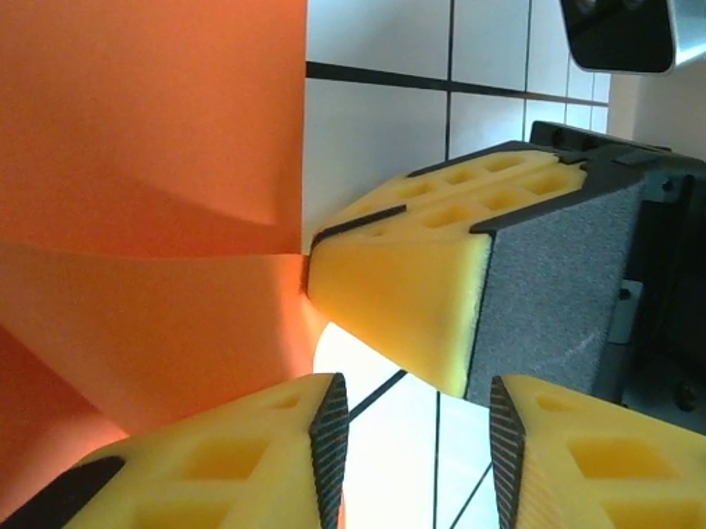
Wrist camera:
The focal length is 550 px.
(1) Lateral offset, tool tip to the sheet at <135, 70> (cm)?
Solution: Something like 4.8 cm left.
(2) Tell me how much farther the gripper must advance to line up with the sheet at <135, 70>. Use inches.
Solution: I'd say 0.9 in.
